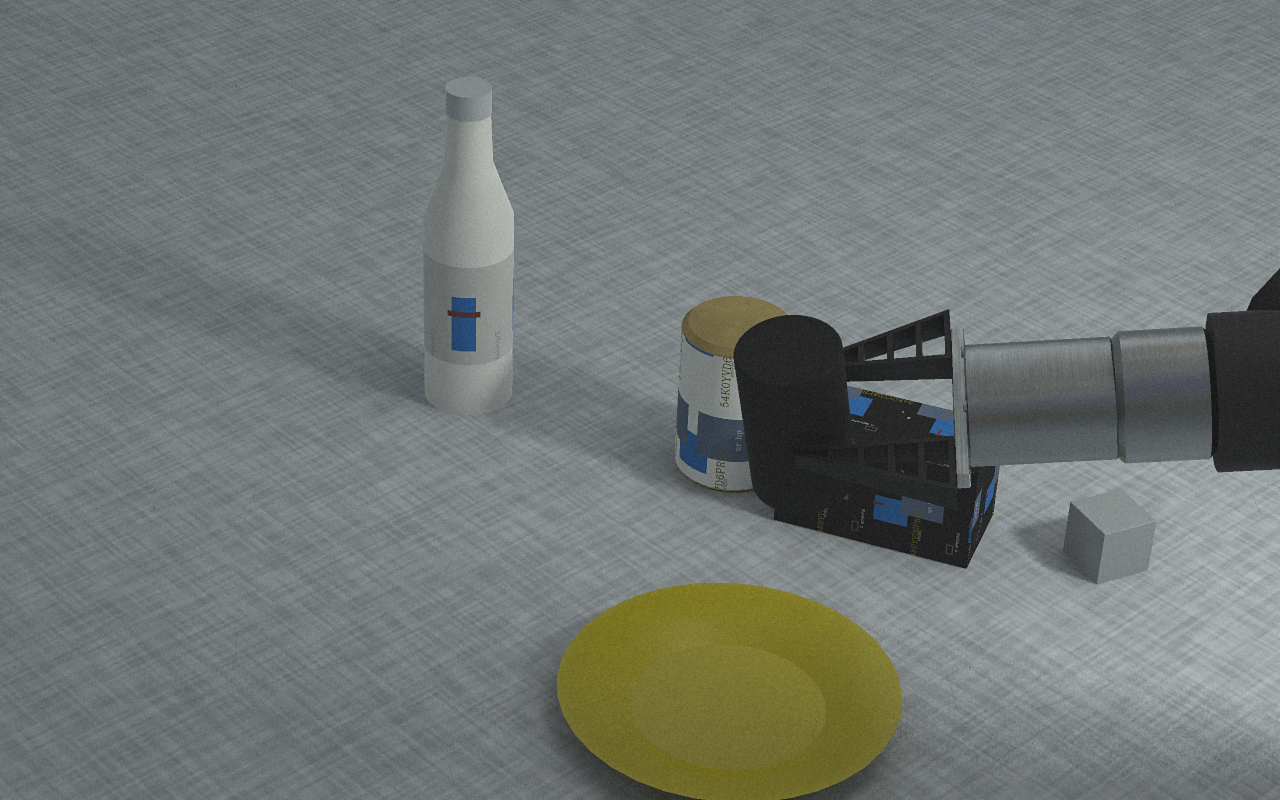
Along the camera's viewing axis, the cylinder located at (792, 408) is 1.10m out.
For the bottle located at (468, 264) versus the point at (597, 250), the deeper object is the point at (597, 250).
Of the point at (1230, 166) and the point at (468, 190), the one farther from the camera is the point at (1230, 166).
Looking through the camera, the block located at (1109, 536) is about 1.62m away.
For the point at (672, 766) versus the point at (1231, 375), the deeper object is the point at (672, 766).
